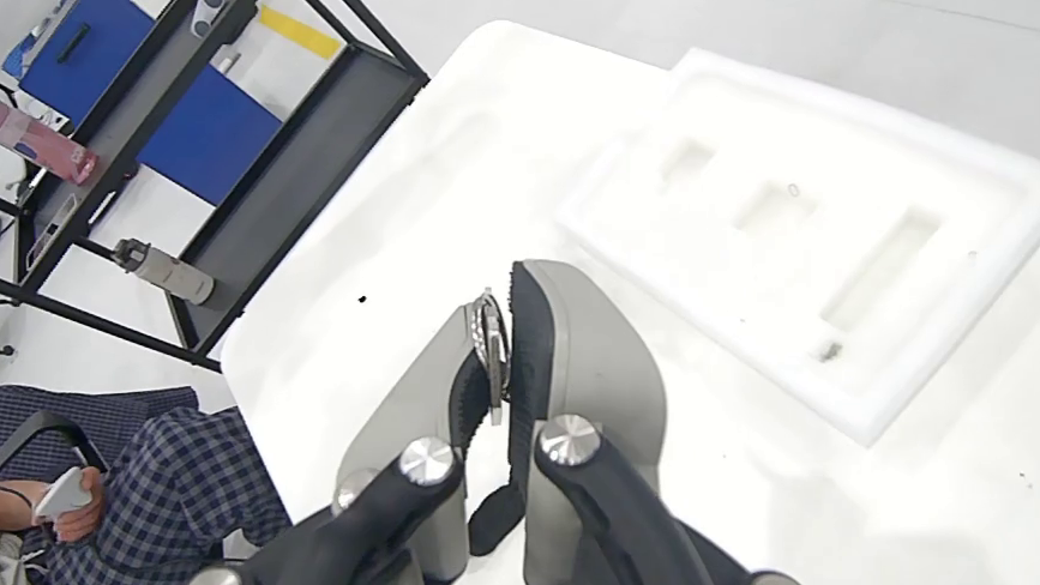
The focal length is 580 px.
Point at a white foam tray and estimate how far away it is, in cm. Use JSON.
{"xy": [836, 235], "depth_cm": 39.5}
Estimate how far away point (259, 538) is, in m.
0.833
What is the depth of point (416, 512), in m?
0.079
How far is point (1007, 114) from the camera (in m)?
0.917
